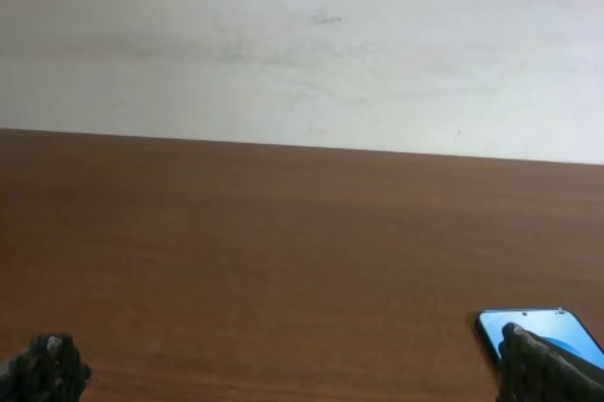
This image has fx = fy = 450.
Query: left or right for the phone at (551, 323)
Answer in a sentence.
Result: To line up with the phone at (551, 323), the gripper must shift right.
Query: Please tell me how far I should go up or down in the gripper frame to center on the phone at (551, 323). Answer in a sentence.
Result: For the arm to point straight at the phone at (551, 323), its up/down shift in the end effector's frame is 15.6 cm down.
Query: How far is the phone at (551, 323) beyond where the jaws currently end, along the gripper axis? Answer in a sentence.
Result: The remaining forward travel before the fingers are even with the phone at (551, 323) is 18.5 cm.
